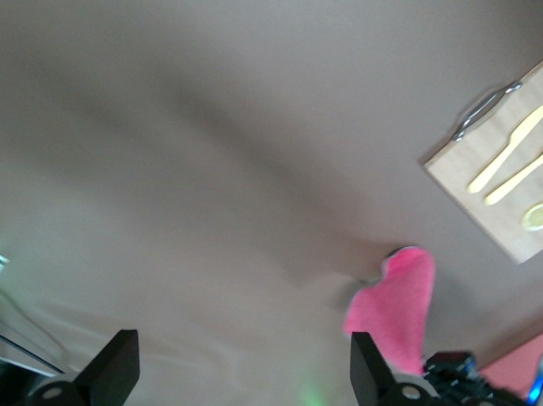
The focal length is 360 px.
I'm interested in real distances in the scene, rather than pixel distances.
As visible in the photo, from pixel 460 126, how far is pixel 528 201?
0.227 m

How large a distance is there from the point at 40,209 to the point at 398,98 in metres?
0.583

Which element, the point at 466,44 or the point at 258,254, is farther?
the point at 258,254

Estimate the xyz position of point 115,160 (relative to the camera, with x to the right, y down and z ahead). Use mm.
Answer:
(-235, -64, 537)

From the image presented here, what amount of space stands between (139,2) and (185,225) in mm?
334

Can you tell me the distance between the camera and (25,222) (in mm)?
578

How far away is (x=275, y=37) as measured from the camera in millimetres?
468

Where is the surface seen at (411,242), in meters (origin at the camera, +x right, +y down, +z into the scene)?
(0.265, 0.075, 0.679)

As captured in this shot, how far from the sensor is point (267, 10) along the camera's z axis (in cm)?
45.0

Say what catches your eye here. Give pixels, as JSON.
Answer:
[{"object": "cloth", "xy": [397, 305]}]

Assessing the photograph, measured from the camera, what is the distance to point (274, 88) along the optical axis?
19.79 inches

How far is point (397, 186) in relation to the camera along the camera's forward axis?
23.92 inches

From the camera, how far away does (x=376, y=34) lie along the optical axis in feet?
1.566

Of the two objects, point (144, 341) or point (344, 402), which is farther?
point (344, 402)

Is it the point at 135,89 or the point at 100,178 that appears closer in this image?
the point at 135,89

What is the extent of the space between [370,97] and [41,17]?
439 millimetres

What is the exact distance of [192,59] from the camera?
0.473 meters

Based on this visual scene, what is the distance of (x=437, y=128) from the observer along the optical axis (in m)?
0.558
